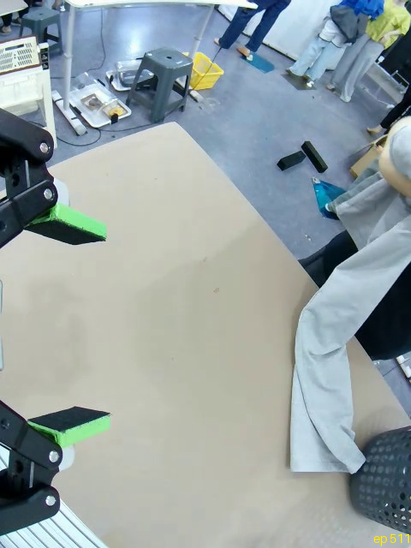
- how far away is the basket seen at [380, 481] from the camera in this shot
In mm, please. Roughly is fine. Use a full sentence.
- The basket seen at [380, 481] has a depth from the camera of 370 mm.
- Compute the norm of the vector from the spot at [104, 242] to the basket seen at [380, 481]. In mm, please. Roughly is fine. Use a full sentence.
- The distance of the spot at [104, 242] from the basket seen at [380, 481] is about 619 mm.
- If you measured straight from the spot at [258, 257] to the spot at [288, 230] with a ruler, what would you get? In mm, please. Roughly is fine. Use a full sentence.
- Going straight from the spot at [258, 257] to the spot at [288, 230] covers 1271 mm.
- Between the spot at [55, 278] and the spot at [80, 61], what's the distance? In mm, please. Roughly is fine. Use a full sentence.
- Measured point to point, the spot at [55, 278] and the spot at [80, 61] are 2187 mm apart.
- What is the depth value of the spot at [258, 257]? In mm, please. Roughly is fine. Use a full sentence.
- From the lens, the spot at [258, 257] is about 568 mm away.
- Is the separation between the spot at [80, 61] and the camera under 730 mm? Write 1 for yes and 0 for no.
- 0
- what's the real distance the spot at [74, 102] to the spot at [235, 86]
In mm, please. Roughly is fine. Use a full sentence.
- The 3D distance between the spot at [74, 102] and the spot at [235, 86] comes to 1320 mm.
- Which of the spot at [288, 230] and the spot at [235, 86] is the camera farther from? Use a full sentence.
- Of the two, the spot at [288, 230] and the spot at [235, 86], the farther is the spot at [235, 86].
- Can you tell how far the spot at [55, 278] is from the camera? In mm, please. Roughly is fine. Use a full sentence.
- Seen from the camera, the spot at [55, 278] lies at a depth of 442 mm.
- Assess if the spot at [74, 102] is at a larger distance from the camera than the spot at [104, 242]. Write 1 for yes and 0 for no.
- 1
